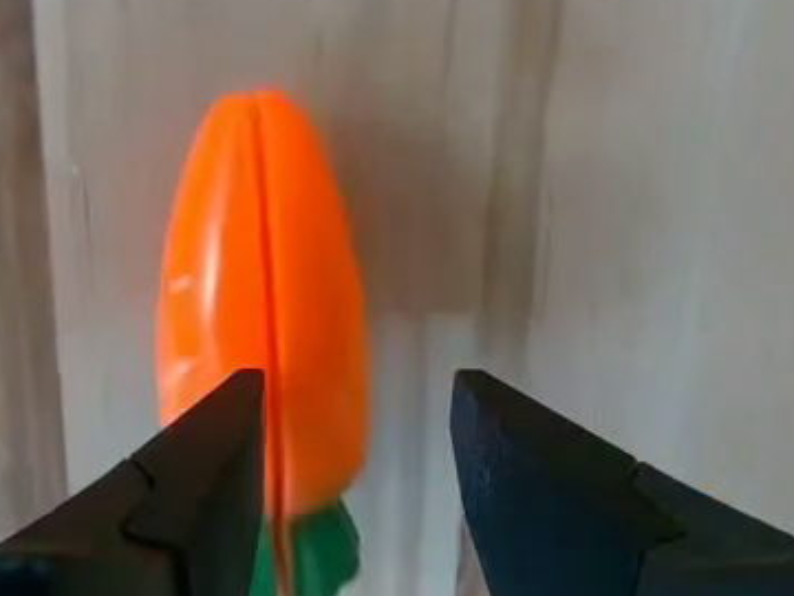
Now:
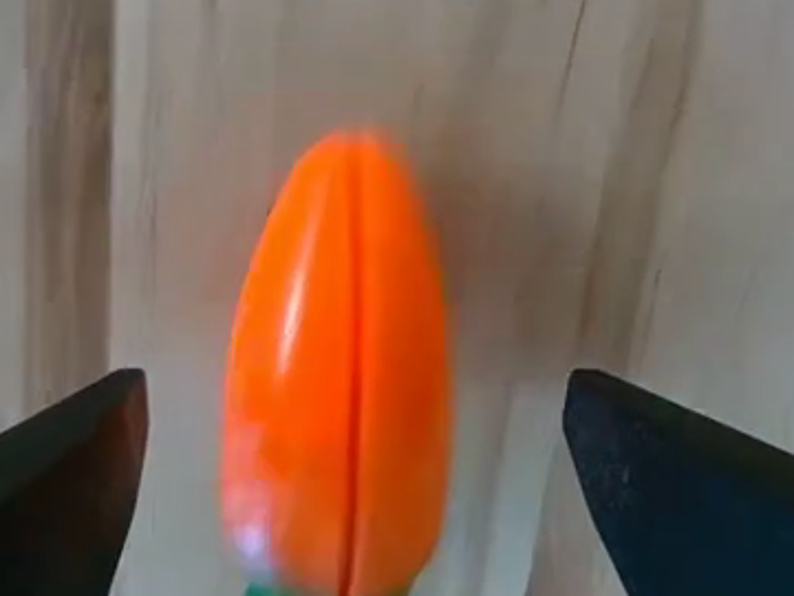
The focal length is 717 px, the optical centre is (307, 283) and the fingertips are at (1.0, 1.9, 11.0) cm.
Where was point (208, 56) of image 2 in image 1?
[122, 25]
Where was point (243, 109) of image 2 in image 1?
[158, 73]
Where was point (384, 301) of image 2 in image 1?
[291, 245]
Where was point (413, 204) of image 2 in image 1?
[316, 148]
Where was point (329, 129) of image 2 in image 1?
[235, 84]
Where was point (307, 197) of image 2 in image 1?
[218, 147]
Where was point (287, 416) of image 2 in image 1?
[215, 355]
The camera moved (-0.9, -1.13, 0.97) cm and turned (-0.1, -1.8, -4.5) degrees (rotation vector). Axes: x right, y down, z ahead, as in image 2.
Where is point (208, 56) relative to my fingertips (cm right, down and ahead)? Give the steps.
Match in image 1: (122, 25)
Lens distortion: small
Corrected for the turn = (122, 25) rotated by (0.1, 1.8, 4.5) degrees = (166, 13)
Shift in y = 13 − 56 = -43 px
Pixels from centre = 13 − 283 = -270 px
Depth = (focal length × move down − pixels from centre × move ahead) / shift = (717 × (-1.13) − (-270) × 0.97) / (-43) = (-810.21 − (-261.9)) / (-43) = -548.31 / (-43) = 12.8 cm
Right of the camera = (x − centre x) × depth / focal length = (208 − 307) × 12.8 / 717 = -1.8 cm
Down from the camera = (y − centre y) × depth / focal length = (56 − 283) × 12.8 / 717 = -4.1 cm
Offset = (right, down, depth) − fingertips = (-1.8, -4.1, 12.8) − (1.0, 1.9, 11.0) = (-2.8, -6.0, 1.8) cm
Would closing now pinch that exact spot? no
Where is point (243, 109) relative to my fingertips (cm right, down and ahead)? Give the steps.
Match in image 1: (158, 73)
Lens distortion: small
Corrected for the turn = (158, 73) rotated by (0.1, 1.8, 4.5) degrees = (198, 63)
Shift in y = 63 − 109 = -46 px
Pixels from centre = 63 − 283 = -220 px
Depth = (focal length × move down − pixels from centre × move ahead) / shift = (717 × (-1.13) − (-220) × 0.97) / (-46) = (-810.21 − (-213.4)) / (-46) = -596.81 / (-46) = 13.0 cm
Right of the camera = (x − centre x) × depth / focal length = (243 − 307) × 13.0 / 717 = -1.2 cm
Down from the camera = (y − centre y) × depth / focal length = (109 − 283) × 13.0 / 717 = -3.2 cm
Offset = (right, down, depth) − fingertips = (-1.2, -3.2, 13.0) − (1.0, 1.9, 11.0) = (-2.2, -5.1, 2.0) cm
Would closing now pinch that exact spot? no
